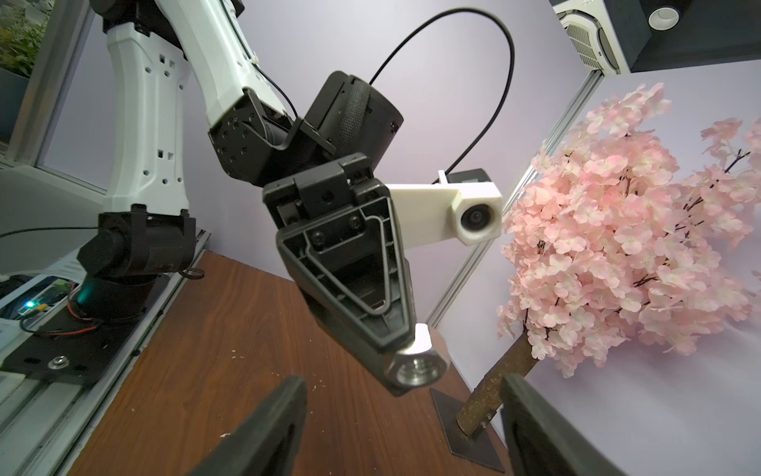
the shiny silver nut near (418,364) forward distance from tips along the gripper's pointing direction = 2 cm.
